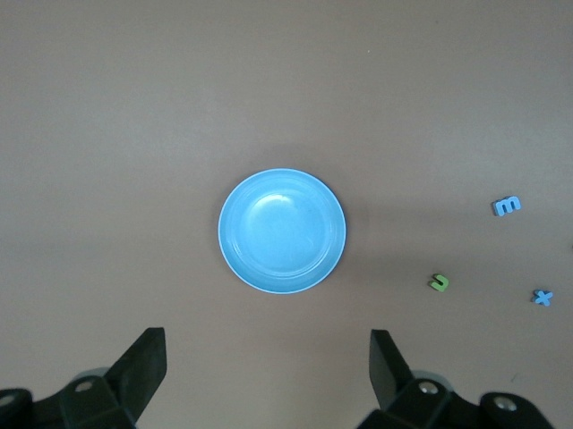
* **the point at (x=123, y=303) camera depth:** 59.1 cm
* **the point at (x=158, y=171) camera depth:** 55.9 cm
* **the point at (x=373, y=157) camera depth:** 54.9 cm
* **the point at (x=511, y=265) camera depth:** 56.9 cm
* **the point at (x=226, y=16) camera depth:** 52.6 cm
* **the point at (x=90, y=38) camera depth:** 53.3 cm
